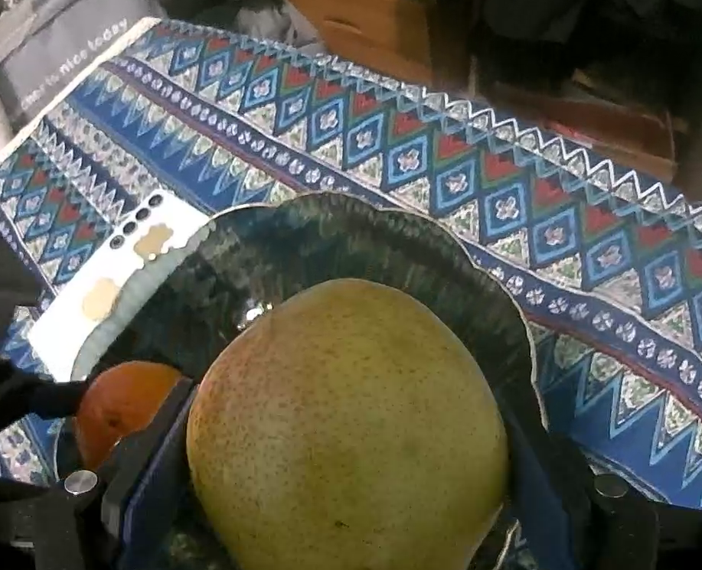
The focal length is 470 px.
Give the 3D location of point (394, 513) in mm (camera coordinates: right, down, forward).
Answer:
(7, 39, 74)

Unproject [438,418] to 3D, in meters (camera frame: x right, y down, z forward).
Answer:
(0.016, 0.024, 0.081)

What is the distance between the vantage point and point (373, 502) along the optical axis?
0.242ft

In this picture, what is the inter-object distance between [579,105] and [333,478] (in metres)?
0.71

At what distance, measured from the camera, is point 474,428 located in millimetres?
85

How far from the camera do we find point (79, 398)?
19.8 cm

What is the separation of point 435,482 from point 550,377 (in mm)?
162

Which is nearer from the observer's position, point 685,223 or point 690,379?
point 690,379

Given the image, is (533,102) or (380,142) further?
(533,102)

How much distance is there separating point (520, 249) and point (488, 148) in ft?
0.24

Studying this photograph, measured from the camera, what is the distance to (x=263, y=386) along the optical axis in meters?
0.09

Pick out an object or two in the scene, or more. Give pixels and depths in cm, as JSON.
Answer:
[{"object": "pear", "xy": [347, 451], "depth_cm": 7.6}]

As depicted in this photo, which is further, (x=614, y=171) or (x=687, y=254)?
(x=614, y=171)

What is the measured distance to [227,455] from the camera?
0.08 metres

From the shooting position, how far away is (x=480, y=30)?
2.244 feet

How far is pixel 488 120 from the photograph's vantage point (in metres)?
0.29

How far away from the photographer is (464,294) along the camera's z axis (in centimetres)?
21.6

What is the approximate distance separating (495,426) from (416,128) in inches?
10.06
